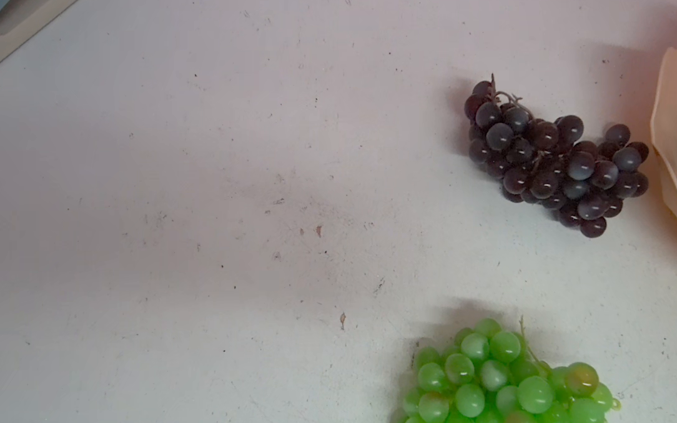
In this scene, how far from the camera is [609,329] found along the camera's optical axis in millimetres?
308

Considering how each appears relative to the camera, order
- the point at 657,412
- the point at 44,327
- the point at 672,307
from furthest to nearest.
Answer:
the point at 672,307 → the point at 657,412 → the point at 44,327

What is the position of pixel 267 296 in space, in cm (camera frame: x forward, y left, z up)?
(28.9, 4.8, -5.6)

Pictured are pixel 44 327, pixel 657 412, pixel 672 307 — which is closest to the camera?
pixel 44 327

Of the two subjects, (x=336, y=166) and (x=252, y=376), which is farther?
(x=336, y=166)

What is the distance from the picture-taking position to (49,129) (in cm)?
31.0

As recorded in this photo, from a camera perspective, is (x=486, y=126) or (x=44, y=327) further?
(x=486, y=126)

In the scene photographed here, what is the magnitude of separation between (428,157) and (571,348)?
0.575ft

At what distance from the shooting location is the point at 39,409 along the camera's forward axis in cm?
25.2

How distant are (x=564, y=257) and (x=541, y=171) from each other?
0.246 ft

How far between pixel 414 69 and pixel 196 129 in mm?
182

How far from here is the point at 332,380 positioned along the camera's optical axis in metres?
0.28

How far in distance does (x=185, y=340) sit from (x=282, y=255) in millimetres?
83

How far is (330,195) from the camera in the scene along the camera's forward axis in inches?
12.52

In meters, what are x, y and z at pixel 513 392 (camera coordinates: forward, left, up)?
(0.229, -0.102, -0.099)

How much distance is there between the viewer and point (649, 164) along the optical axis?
0.36 meters

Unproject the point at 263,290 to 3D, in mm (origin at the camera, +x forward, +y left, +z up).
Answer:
(290, 52, -52)

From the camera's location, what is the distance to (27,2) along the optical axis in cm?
32.1

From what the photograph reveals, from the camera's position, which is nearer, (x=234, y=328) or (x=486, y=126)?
(x=234, y=328)

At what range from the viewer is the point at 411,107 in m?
0.35

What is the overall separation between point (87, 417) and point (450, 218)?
27.5 centimetres

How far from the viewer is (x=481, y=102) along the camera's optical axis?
12.53 inches

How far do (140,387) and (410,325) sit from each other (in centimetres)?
18.1
